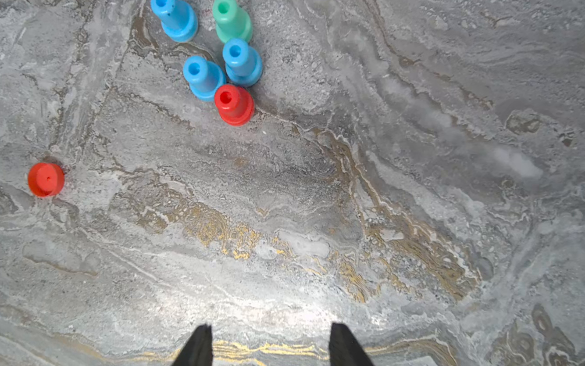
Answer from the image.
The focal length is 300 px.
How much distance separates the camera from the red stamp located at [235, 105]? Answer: ~187 mm
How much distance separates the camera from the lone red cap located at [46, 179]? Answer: ~227 mm
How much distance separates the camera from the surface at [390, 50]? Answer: ~216 mm
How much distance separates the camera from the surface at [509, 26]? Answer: ~213 mm
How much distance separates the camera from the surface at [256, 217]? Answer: ~223 mm
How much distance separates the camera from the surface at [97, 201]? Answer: ~228 mm
